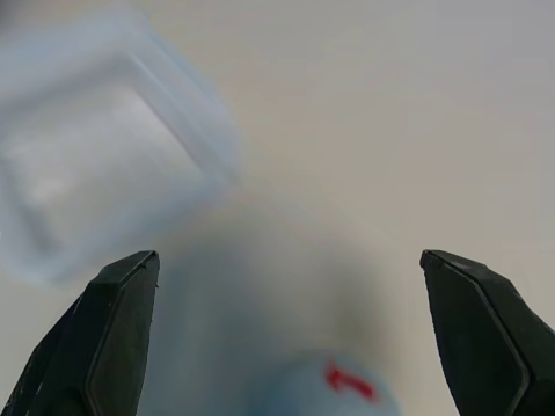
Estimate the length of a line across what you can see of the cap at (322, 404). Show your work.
Physical size ≈ 5.7 cm
Edges: (251, 414), (391, 395)
Apparent size = √((391 - 251)² + (414 - 395)²) = 141 px
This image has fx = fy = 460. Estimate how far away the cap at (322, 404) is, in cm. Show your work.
Depth = focal length · physical size / apparent size = 460 · 5.7 / 141 = 18.6 cm
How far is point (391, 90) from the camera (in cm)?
27.4
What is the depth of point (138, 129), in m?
0.265
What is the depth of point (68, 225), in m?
0.228
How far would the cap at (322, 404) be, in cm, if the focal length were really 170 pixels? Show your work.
Depth = focal length · physical size / apparent size = 170 · 5.7 / 141 = 6.9 cm
